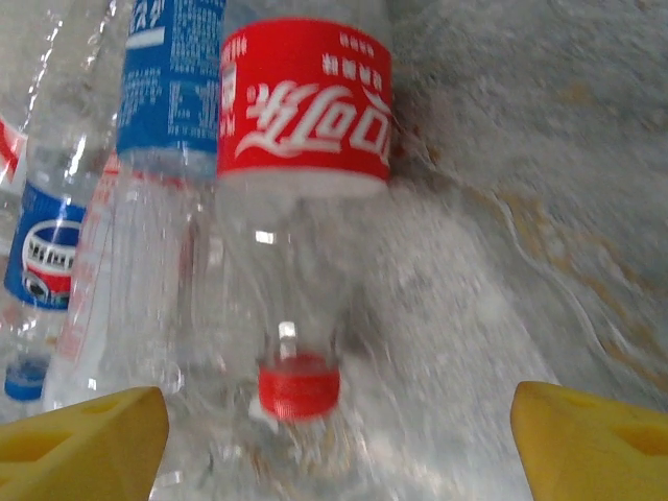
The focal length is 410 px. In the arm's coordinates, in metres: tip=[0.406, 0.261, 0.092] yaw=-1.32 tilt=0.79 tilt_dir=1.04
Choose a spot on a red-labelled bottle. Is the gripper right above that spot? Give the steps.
Red-labelled bottle: at (305, 99)
Going straight down, the gripper lands at: (451, 357)
Gap right in the picture ≈ -0.020 m
Gap up in the picture ≈ 0.083 m
Picture right, in the arm's axes = (cos(yaw), sin(yaw)) = (cos(-1.32), sin(-1.32)) = (0.248, -0.969)
Picture up, in the arm's axes = (-sin(yaw), cos(yaw)) = (0.969, 0.248)
Move = gap right × picture right + gap up × picture up = -0.020 × (0.248, -0.969) + 0.083 × (0.969, 0.248) = (0.075, 0.040) m
Goal = tip + move = (0.406, 0.261) + (0.075, 0.040) = (0.481, 0.301) m
Distance to move = √(0.075² + 0.040²) = 0.085 m
Lined up (within 0.02 m)? 0.085 ≥ 0.02, so no
